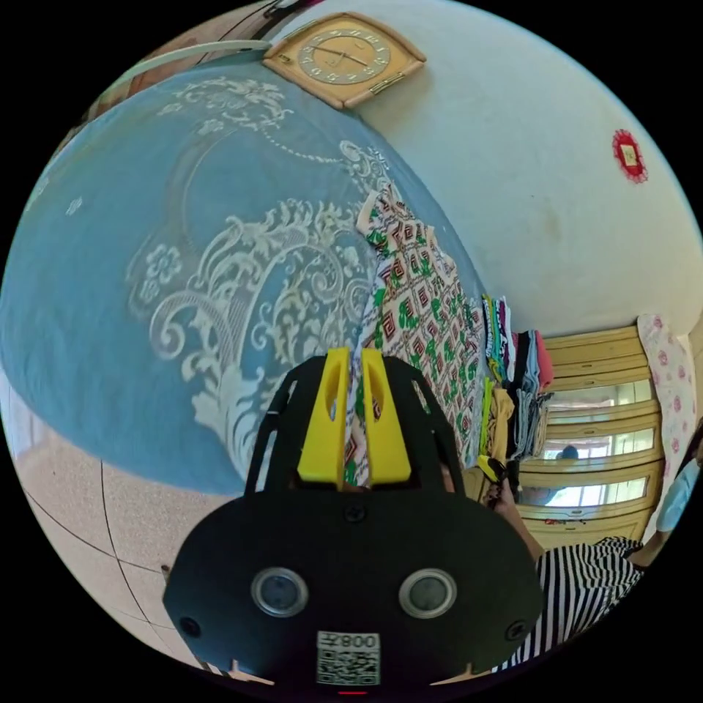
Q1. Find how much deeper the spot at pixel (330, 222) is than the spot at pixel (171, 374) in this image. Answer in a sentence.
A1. Behind the spot at pixel (171, 374), at a greater camera distance, sits the spot at pixel (330, 222), by 5.8 inches.

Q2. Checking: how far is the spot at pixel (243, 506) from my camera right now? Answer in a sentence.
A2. The camera sees the spot at pixel (243, 506) at a depth of 1.8 inches.

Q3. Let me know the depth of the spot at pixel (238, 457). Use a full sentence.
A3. The camera's distance to the spot at pixel (238, 457) comes out to 6.8 inches.

